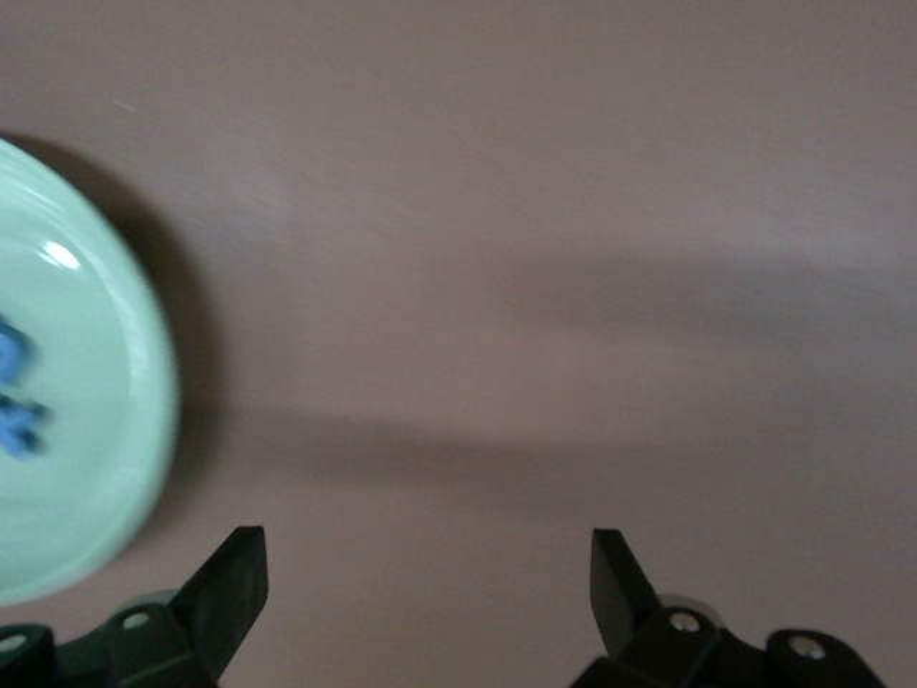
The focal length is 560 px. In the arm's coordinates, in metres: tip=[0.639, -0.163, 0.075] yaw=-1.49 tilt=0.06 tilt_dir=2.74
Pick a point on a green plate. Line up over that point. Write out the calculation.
Green plate: at (78, 495)
Spot straight below the gripper: (444, 469)
Offset right in the image ≈ -0.160 m
Offset up in the image ≈ -0.010 m
Image right, in the arm's axes = (cos(yaw), sin(yaw)) = (cos(-1.49), sin(-1.49)) = (0.081, -0.997)
Image up, in the arm's axes = (-sin(yaw), cos(yaw)) = (0.997, 0.081)
Move = offset right · image right + offset up · image up = -0.160 · (0.081, -0.997) + (-0.010) · (0.997, 0.081) = (-0.023, 0.159) m
Target = tip + move = (0.639, -0.163) + (-0.023, 0.159) = (0.616, -0.004) m
Distance to move = √((-0.023)² + 0.159²) = 0.161 m
Lined up to begin with (within 0.02 m)? 0.161 ≥ 0.02, so no
